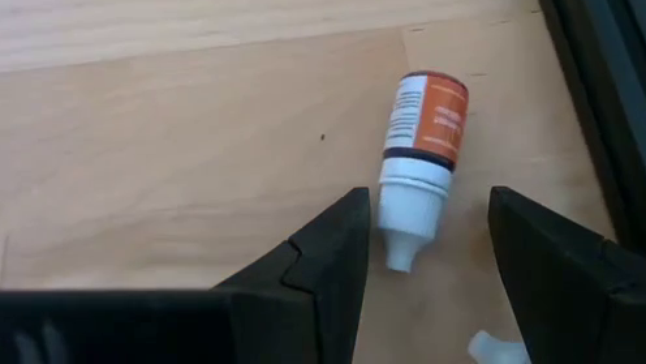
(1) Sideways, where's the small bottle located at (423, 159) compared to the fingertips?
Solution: 0.2 cm to the left
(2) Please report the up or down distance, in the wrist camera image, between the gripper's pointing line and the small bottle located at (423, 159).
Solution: 1.4 cm up
